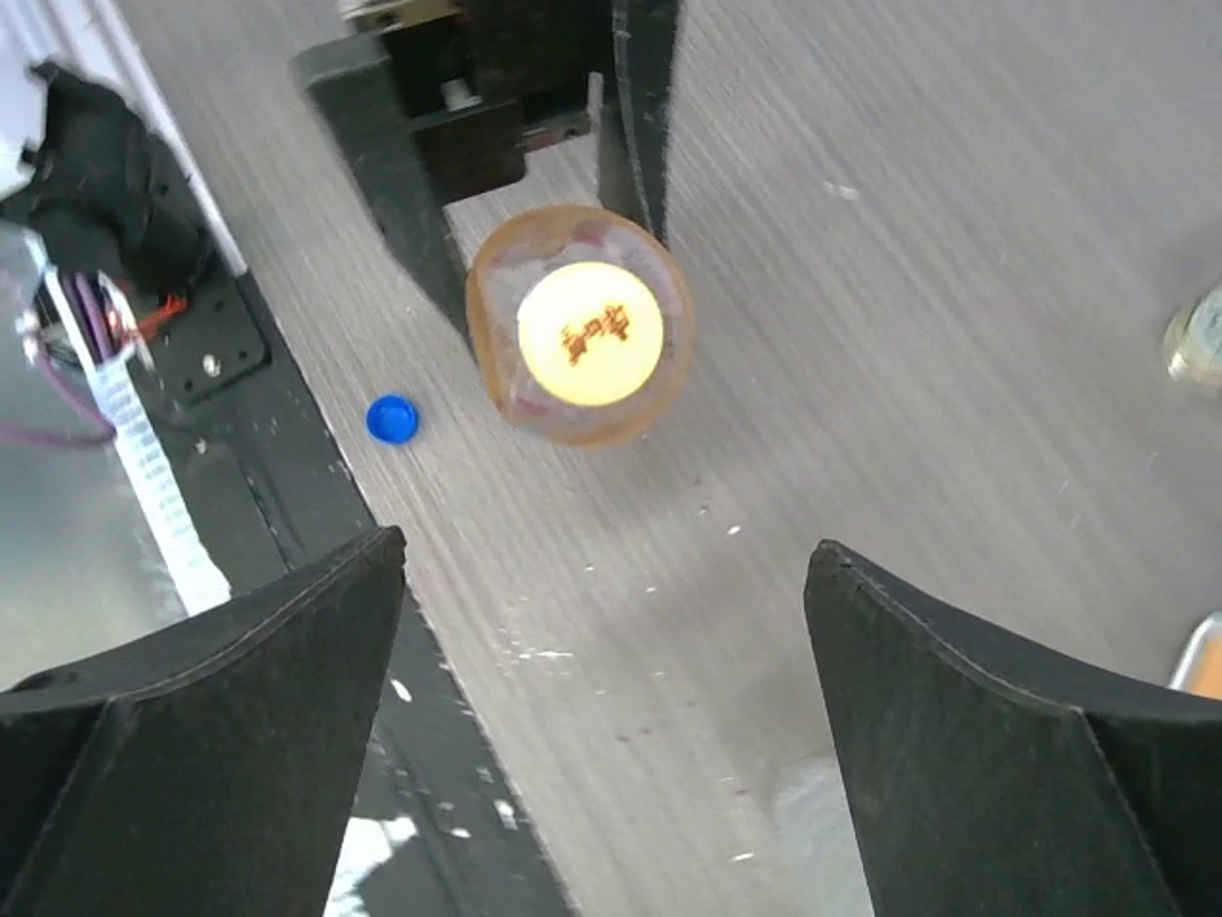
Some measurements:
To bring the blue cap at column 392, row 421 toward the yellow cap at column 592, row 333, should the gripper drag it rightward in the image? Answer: Yes
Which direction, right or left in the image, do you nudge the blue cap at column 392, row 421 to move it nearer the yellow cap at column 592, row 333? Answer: Right
